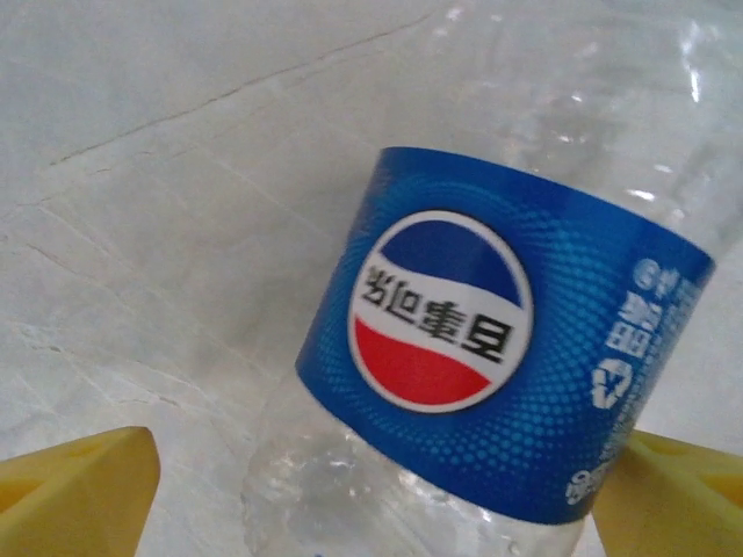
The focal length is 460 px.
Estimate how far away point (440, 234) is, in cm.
6.2
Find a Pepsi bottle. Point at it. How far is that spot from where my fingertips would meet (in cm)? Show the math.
Where the fingertips would meet: at (368, 452), depth ≈ 9.3 cm
Pepsi bottle: at (550, 215), depth ≈ 5.7 cm
Forward = object depth - fingertip depth = 5.7 - 9.3 = -3.6 cm
Right of the fingertips ≈ 2.2 cm
Down from the fingertips ≈ -4.3 cm
Straight-line distance = sqrt(forward^2 + right^2 + down^2) = sqrt((-3.6)^2 + 2.2^2 + (-4.3)^2) = 6.0 cm
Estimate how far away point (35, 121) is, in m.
0.108
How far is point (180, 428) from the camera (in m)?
0.120
